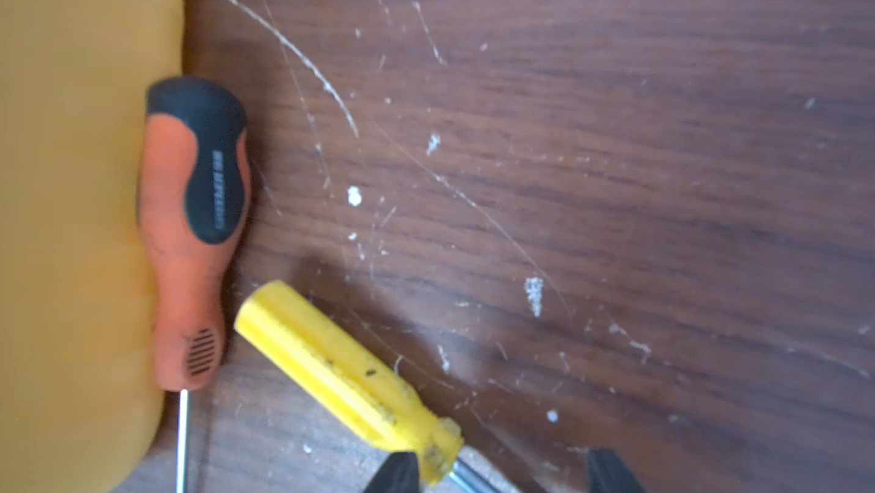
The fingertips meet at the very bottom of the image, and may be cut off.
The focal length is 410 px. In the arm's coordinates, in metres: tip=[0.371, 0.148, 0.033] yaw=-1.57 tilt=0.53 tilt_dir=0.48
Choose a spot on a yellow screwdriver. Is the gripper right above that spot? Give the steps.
Yellow screwdriver: at (349, 374)
Going straight down, the gripper lands at: (503, 441)
Error right in the picture: about -0.038 m
Error up in the picture: about 0.018 m
Picture right, in the arm's axes = (cos(yaw), sin(yaw)) = (cos(-1.57), sin(-1.57)) = (0.001, -1.000)
Picture up, in the arm's axes = (-sin(yaw), cos(yaw)) = (1.000, 0.001)
Move = error right * picture right + error up * picture up = -0.038 * (0.001, -1.000) + 0.018 * (1.000, 0.001) = (0.018, 0.038) m
Goal = tip + move = (0.371, 0.148) + (0.018, 0.038) = (0.389, 0.186) m
Distance to move = sqrt(0.018^2 + 0.038^2) = 0.042 m
Lined up (within 0.02 m)? 0.042 >= 0.02, so no
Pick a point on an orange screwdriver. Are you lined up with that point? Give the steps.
Orange screwdriver: at (191, 229)
Going straight down, the gripper lands at: (503, 441)
Error right in the picture: about -0.080 m
Error up in the picture: about 0.052 m
Picture right, in the arm's axes = (cos(yaw), sin(yaw)) = (cos(-1.57), sin(-1.57)) = (0.001, -1.000)
Picture up, in the arm's axes = (-sin(yaw), cos(yaw)) = (1.000, 0.001)
Move = error right * picture right + error up * picture up = -0.080 * (0.001, -1.000) + 0.052 * (1.000, 0.001) = (0.052, 0.080) m
Goal = tip + move = (0.371, 0.148) + (0.052, 0.080) = (0.423, 0.228) m
Distance to move = sqrt(0.052^2 + 0.080^2) = 0.095 m
Lined up (within 0.02 m)? 0.095 >= 0.02, so no
